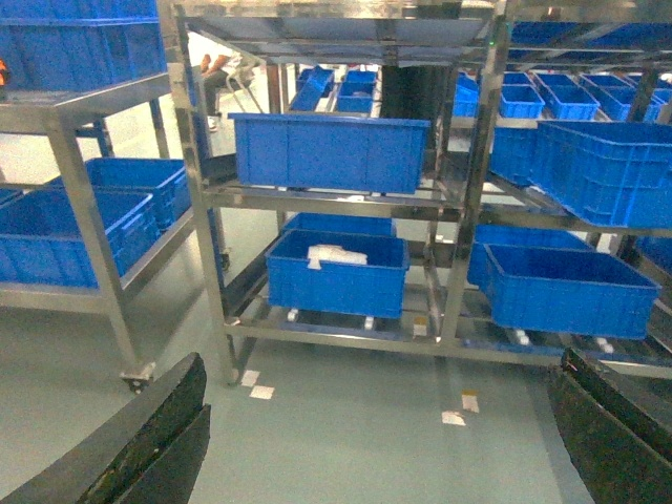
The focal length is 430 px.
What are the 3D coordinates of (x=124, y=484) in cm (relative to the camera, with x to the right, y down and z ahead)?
(-3.8, 3.8, 7.3)

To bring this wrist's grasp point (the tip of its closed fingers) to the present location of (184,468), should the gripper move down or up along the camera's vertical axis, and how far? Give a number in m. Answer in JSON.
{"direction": "down", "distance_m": 0.021}

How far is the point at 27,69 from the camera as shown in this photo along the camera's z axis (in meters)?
1.14

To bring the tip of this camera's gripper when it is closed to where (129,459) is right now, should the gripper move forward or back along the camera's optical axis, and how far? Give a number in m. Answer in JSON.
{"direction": "back", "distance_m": 0.027}

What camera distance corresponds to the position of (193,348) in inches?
61.73

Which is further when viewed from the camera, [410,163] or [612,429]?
[410,163]

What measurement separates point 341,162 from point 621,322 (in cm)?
91.8

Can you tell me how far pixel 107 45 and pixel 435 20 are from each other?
2.885ft

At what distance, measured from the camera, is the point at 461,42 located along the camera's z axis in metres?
1.01

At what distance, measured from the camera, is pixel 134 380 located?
130.5cm

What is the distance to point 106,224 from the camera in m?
1.46

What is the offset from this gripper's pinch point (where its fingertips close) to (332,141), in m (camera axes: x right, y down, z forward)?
(-0.042, -0.313, 0.909)

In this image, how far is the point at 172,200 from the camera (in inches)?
60.52

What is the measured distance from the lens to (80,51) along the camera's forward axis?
1.11m

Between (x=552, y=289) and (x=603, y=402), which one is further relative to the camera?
(x=552, y=289)

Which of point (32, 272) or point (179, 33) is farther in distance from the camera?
point (32, 272)

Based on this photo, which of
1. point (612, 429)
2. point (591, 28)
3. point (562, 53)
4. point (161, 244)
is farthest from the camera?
point (161, 244)

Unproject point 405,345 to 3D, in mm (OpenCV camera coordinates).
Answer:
(168, 235, 1204)

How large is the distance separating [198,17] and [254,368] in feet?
3.49

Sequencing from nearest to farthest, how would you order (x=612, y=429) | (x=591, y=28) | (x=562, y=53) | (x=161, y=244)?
(x=612, y=429) → (x=591, y=28) → (x=562, y=53) → (x=161, y=244)

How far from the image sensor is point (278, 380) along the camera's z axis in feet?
4.69

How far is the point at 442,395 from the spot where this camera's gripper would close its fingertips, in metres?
1.38

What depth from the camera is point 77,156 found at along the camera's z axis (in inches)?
38.21

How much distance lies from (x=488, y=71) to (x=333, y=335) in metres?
0.77

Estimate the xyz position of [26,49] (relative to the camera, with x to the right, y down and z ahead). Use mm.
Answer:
(-843, -565, 1117)
